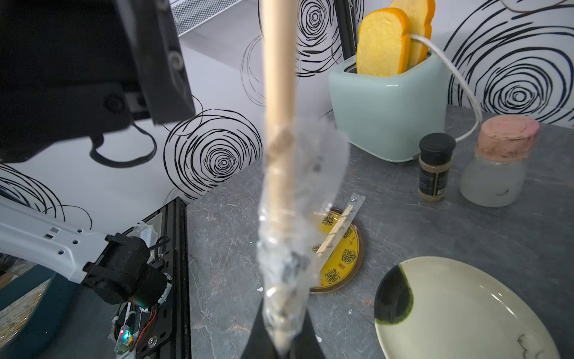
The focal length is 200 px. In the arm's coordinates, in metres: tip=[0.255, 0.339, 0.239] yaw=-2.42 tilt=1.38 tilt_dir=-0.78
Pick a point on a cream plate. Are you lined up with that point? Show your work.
Cream plate: pixel (465, 310)
Where the gripper would land if lowered vertically: below the image
Offset right in the image ≈ 0.141 m
Offset up in the image ≈ 0.051 m
Image right, in the arm's axes = (cos(yaw), sin(yaw)) = (cos(-2.42), sin(-2.42)) = (-0.751, -0.661)
Image up, in the arm's axes = (-sin(yaw), cos(yaw)) = (0.661, -0.751)
Move = offset right × image right + offset up × image up = 0.141 × (-0.751, -0.661) + 0.051 × (0.661, -0.751) = (-0.072, -0.132) m
Goal = tip + move = (0.255, 0.339) + (-0.072, -0.132) = (0.183, 0.207) m
Length of the move = √((-0.072)² + (-0.132)²) = 0.150 m
Lined up (within 0.02 m)? 0.150 ≥ 0.02, so no
